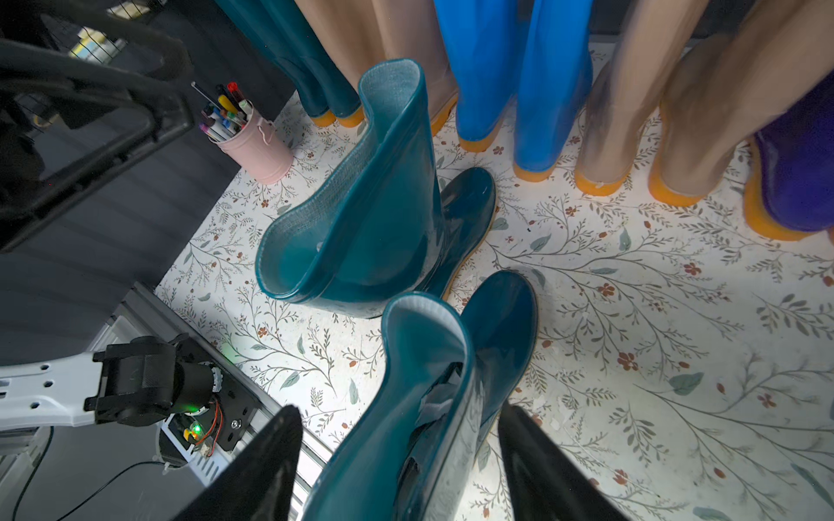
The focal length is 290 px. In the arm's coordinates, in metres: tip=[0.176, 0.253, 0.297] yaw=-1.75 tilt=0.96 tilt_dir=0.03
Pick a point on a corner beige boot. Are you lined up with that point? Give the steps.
Corner beige boot: at (630, 84)
Going straight down, the gripper lands at: (476, 417)
Error right in the image ≈ 0.165 m
Error up in the image ≈ 0.234 m
Image right, in the arm's axes = (cos(yaw), sin(yaw)) = (cos(-1.75), sin(-1.75)) = (-0.178, -0.984)
Image up, in the arm's axes = (-sin(yaw), cos(yaw)) = (0.984, -0.178)
Move = error right × image right + error up × image up = 0.165 × (-0.178, -0.984) + 0.234 × (0.984, -0.178) = (0.201, -0.204) m
New position = tip + move = (0.176, 0.253) + (0.201, -0.204) = (0.377, 0.049) m
Distance to move = √(0.201² + (-0.204)²) = 0.286 m
Lined up (within 0.02 m)? 0.286 ≥ 0.02, so no
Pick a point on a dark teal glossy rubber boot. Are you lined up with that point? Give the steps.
Dark teal glossy rubber boot: at (380, 237)
Going straight down, the gripper lands at: (476, 417)
Error right in the image ≈ -0.033 m
Error up in the image ≈ 0.099 m
Image right, in the arm's axes = (cos(yaw), sin(yaw)) = (cos(-1.75), sin(-1.75)) = (-0.178, -0.984)
Image up, in the arm's axes = (-sin(yaw), cos(yaw)) = (0.984, -0.178)
Move = error right × image right + error up × image up = -0.033 × (-0.178, -0.984) + 0.099 × (0.984, -0.178) = (0.103, 0.015) m
New position = tip + move = (0.176, 0.253) + (0.103, 0.015) = (0.279, 0.268) m
Distance to move = √(0.103² + 0.015²) = 0.104 m
Lined up (within 0.02 m)? 0.104 ≥ 0.02, so no
